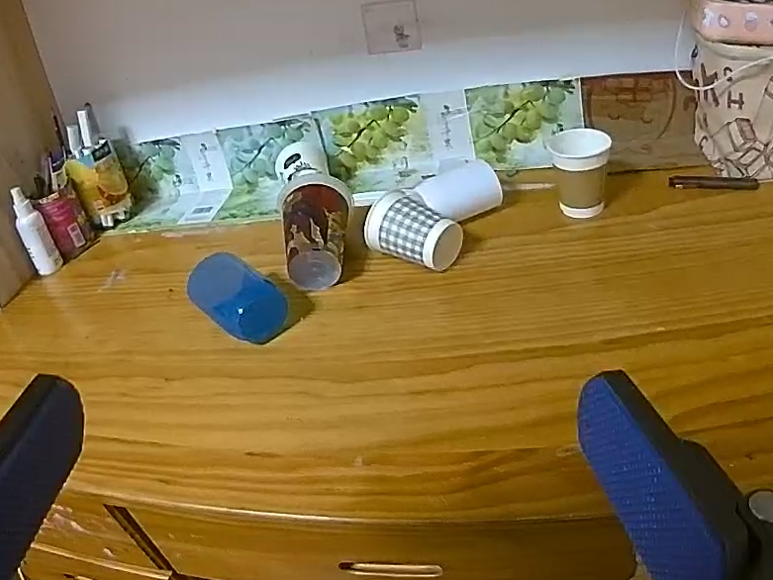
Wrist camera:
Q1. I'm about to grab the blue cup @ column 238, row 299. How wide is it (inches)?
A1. 2.7 in

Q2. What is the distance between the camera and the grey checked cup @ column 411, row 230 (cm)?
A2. 61.2 cm

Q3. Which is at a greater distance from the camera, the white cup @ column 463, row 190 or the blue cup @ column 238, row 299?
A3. the white cup

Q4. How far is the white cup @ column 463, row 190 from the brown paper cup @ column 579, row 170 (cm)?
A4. 13.2 cm

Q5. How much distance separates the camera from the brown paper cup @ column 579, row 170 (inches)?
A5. 24.1 in

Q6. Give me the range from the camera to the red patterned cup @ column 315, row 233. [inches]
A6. 24.9 in

